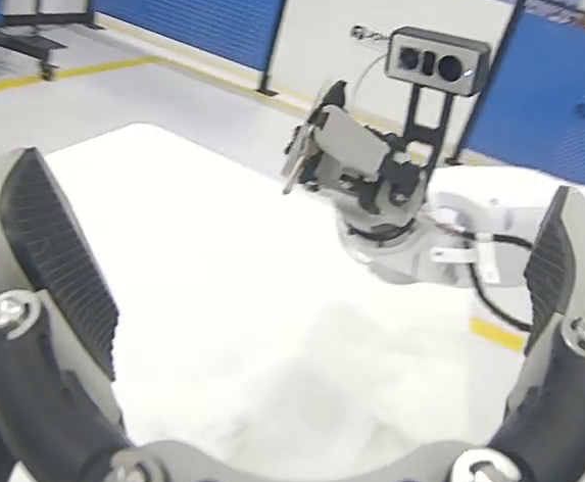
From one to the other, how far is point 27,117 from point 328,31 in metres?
1.904

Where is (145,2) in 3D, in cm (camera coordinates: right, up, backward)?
(-107.4, 171.6, -337.6)

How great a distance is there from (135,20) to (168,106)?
4.053 ft

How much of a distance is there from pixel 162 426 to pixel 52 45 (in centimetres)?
308.3

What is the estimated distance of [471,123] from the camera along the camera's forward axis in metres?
3.084

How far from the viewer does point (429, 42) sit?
1.026 feet

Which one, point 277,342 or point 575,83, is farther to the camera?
point 575,83

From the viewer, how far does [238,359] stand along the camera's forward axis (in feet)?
1.560

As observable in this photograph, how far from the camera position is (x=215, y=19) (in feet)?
10.799

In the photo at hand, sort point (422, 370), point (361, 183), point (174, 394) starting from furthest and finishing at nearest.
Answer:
1. point (422, 370)
2. point (174, 394)
3. point (361, 183)

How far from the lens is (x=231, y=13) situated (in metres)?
3.242

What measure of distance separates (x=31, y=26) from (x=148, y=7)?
788 millimetres

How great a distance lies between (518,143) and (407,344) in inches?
114.73

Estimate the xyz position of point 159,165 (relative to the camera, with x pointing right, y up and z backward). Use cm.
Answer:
(-19.5, 11.0, -72.1)

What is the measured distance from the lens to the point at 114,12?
3.484 meters

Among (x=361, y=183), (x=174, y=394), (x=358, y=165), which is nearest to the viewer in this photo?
(x=358, y=165)

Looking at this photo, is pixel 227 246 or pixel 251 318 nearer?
pixel 251 318

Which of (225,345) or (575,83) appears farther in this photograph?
(575,83)

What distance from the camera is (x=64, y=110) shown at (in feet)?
7.650

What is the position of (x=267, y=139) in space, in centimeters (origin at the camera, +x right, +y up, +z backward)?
(-14.1, 58.4, -278.9)

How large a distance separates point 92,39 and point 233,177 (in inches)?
122.86

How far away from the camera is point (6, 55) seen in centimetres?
266.4

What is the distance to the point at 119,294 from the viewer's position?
49.4 centimetres
